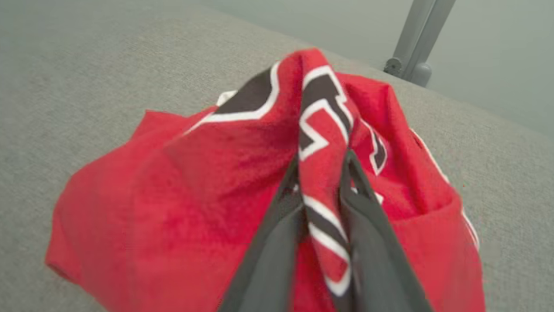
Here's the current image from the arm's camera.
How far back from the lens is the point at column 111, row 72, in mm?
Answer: 283 mm
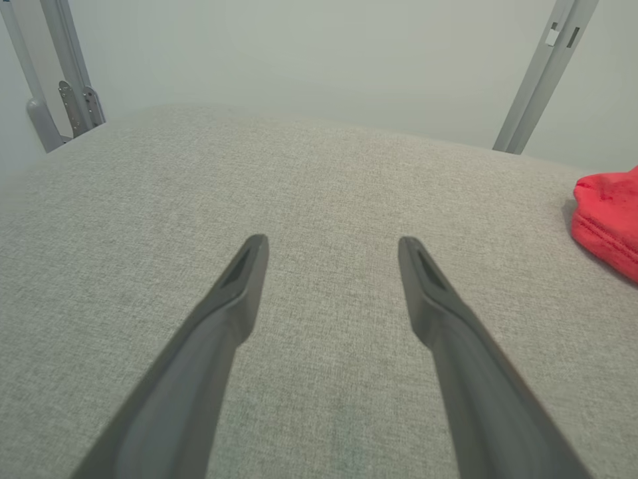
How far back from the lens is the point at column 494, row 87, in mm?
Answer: 632 mm
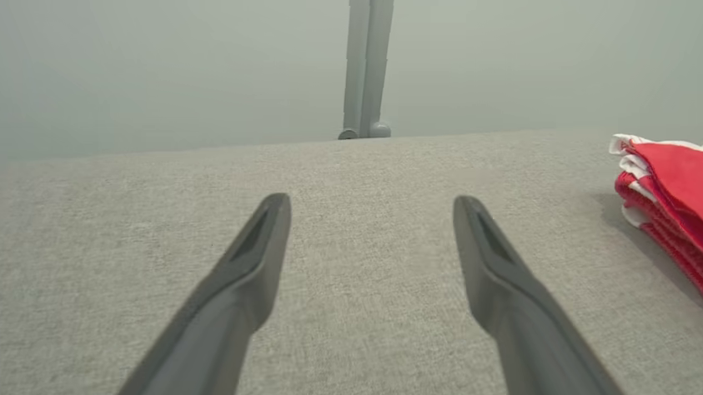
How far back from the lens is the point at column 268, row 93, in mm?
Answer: 639 mm
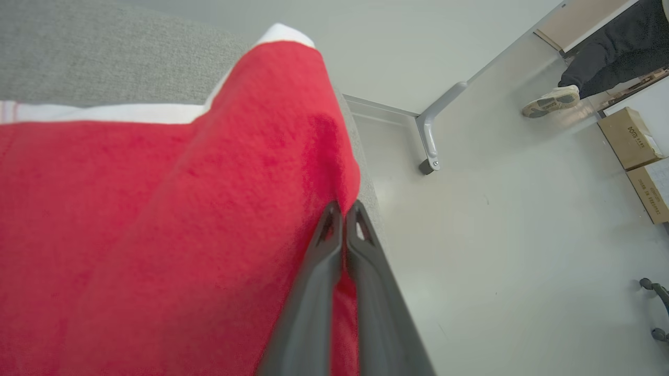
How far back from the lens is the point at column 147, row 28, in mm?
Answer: 187 mm
